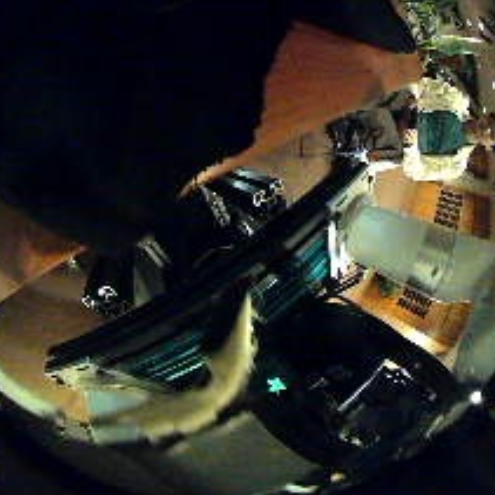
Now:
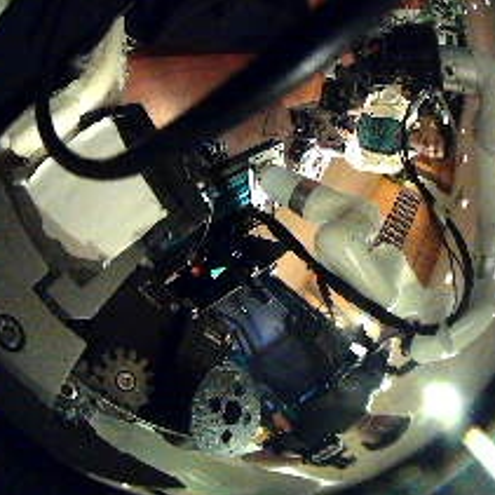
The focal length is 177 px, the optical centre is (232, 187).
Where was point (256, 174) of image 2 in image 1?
[341, 230]
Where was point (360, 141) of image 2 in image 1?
[419, 147]
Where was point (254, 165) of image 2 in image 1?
[338, 214]
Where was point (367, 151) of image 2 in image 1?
[428, 157]
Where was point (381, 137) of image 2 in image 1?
[440, 137]
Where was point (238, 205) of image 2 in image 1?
[309, 285]
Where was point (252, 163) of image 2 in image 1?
[334, 211]
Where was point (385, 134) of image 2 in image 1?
[444, 133]
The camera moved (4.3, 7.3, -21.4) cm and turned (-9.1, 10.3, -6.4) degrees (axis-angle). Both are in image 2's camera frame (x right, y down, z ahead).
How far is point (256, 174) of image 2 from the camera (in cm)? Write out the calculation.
Match in image 1: (341, 230)
Lens distortion: too large to triangulate
Depth by eye ~ 47.2 cm
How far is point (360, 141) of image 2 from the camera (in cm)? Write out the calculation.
Match in image 1: (419, 147)
Lens distortion: too large to triangulate
Depth by eye ~ 96.8 cm
